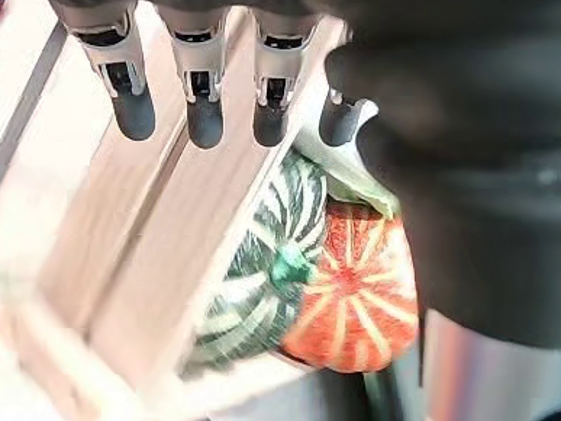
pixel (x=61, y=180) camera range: 11.8in.
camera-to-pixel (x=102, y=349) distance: 11.0in.
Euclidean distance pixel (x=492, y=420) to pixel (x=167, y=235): 9.5in.
